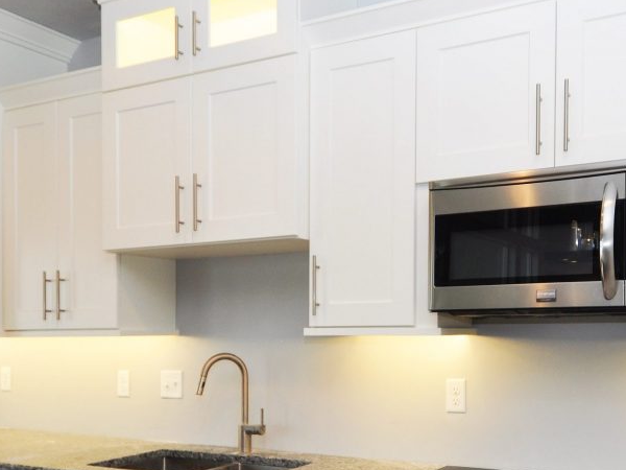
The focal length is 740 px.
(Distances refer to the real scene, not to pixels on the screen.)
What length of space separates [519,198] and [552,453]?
2.78 feet

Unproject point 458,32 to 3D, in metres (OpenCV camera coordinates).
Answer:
(0.44, -0.60, 2.24)

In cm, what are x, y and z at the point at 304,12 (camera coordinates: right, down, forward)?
(-2, -73, 257)

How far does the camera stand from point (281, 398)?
2888 mm

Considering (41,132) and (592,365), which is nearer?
(592,365)

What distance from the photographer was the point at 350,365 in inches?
107

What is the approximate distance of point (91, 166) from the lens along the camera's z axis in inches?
124

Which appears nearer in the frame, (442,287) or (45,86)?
(442,287)

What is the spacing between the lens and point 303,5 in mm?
2569

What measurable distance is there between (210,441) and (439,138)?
161 centimetres

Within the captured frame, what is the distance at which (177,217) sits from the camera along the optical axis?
9.10 feet

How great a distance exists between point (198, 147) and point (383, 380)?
105cm

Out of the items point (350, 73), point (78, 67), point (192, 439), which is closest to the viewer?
point (350, 73)

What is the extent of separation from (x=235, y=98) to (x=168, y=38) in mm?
509

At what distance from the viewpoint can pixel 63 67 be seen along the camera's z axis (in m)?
3.79

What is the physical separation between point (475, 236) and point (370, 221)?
1.21 feet

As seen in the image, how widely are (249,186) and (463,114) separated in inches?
31.4

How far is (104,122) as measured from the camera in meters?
3.04

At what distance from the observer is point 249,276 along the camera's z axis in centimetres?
303

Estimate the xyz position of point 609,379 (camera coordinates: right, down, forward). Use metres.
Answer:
(0.92, 0.45, 2.16)

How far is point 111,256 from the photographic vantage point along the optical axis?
305cm

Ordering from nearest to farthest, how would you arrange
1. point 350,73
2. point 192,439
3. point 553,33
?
1. point 553,33
2. point 350,73
3. point 192,439

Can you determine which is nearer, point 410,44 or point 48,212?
point 410,44
